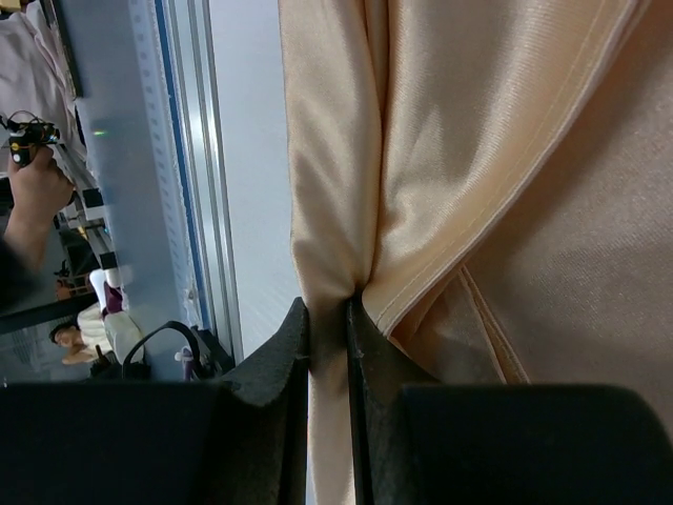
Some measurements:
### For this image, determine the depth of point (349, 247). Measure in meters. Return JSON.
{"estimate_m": 0.13}

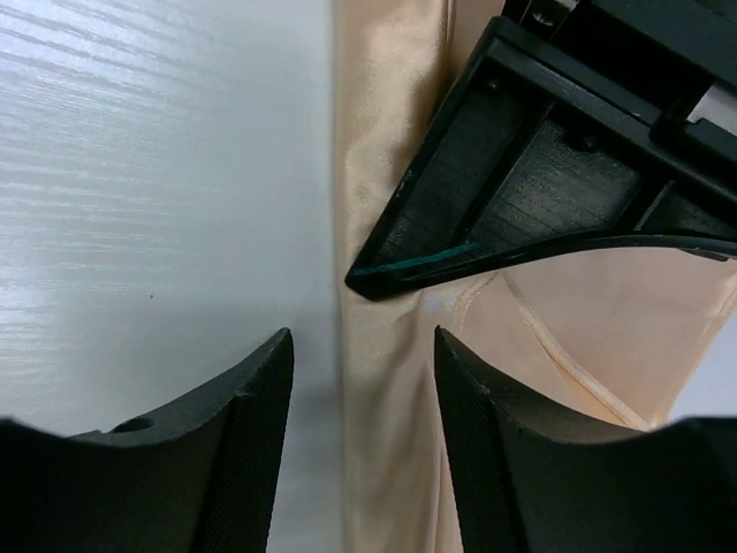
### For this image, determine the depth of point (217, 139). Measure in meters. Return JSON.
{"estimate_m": 0.13}

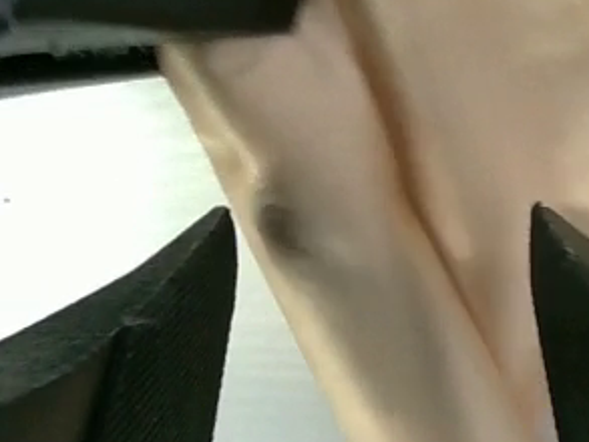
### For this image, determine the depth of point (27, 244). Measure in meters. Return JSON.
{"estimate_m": 0.22}

